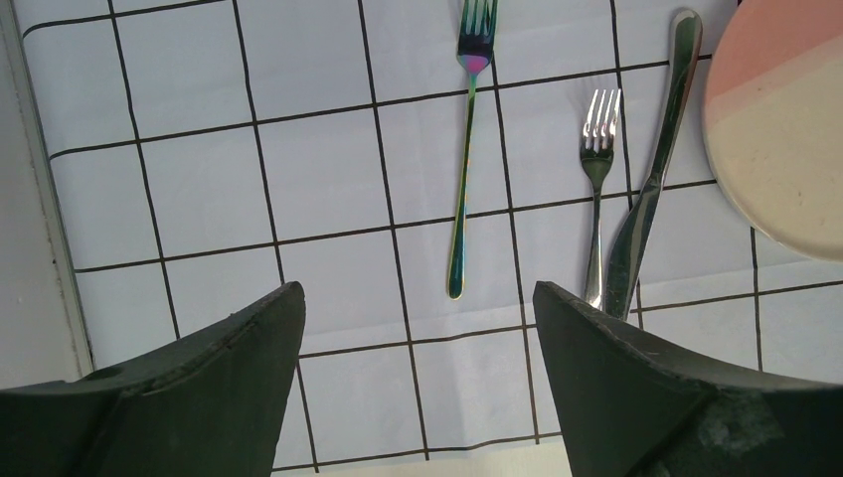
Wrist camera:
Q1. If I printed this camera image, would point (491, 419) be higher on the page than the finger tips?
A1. No.

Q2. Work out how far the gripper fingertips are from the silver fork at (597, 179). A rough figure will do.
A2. Measured from the fingertips, the silver fork at (597, 179) is 19 cm away.

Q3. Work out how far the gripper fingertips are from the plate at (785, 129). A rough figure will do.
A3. Measured from the fingertips, the plate at (785, 129) is 29 cm away.

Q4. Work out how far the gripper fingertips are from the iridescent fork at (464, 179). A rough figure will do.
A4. Measured from the fingertips, the iridescent fork at (464, 179) is 15 cm away.

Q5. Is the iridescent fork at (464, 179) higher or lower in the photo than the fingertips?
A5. In the photo, the iridescent fork at (464, 179) appears higher than the fingertips.

